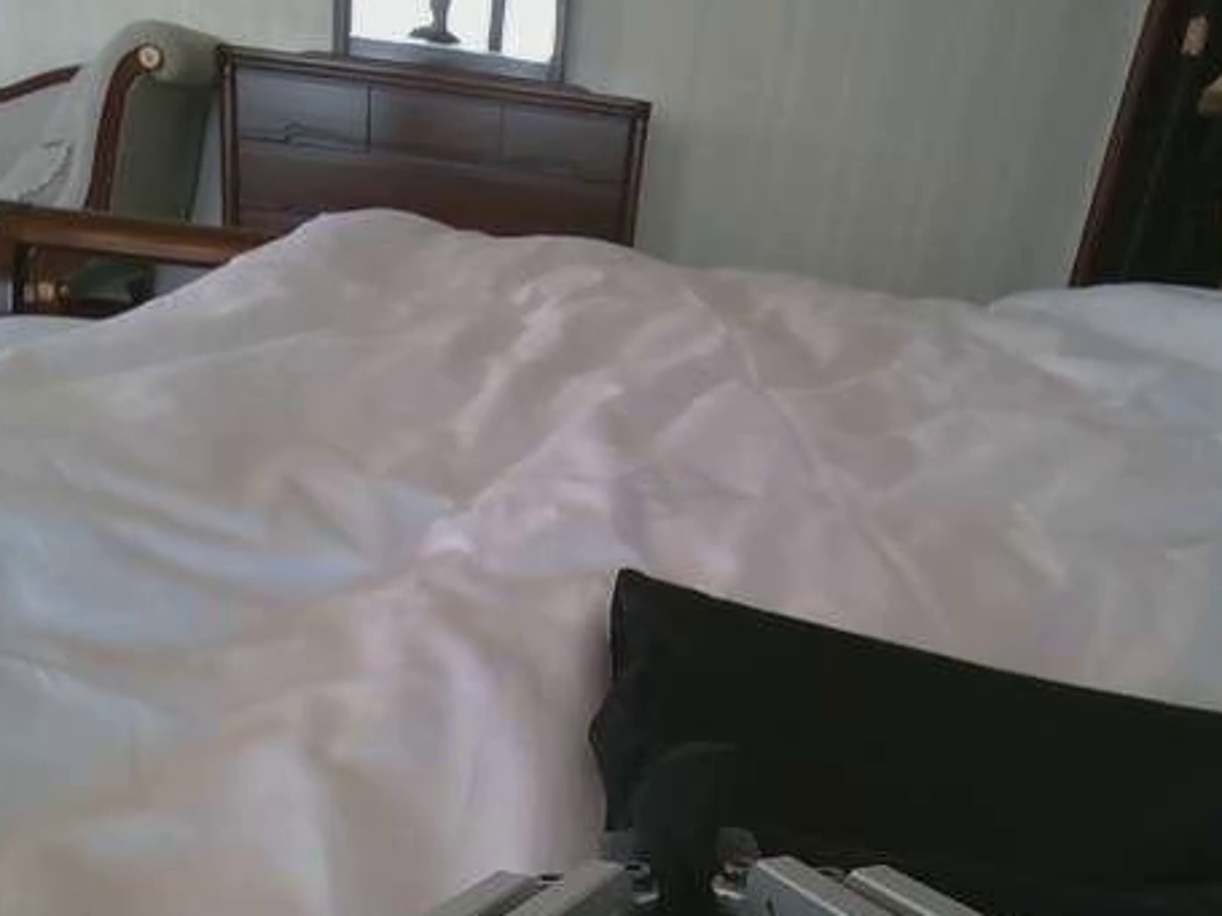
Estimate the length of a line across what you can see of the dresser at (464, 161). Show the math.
Real size ~ 113.7 cm
Edge pixels: (223, 136), (640, 180)
Apparent size = sqrt((640 - 223)**2 + (180 - 136)**2) = 419 px
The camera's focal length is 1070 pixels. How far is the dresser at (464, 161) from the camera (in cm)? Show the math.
Distance from the camera = focal length * real size / apparent size = 1070 * 113.7 / 419 = 290.4 cm
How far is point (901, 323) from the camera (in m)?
1.22
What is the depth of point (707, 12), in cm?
324.3
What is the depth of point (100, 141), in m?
2.59
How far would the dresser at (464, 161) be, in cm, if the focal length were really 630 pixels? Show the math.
Distance from the camera = focal length * real size / apparent size = 630 * 113.7 / 419 = 171.0 cm
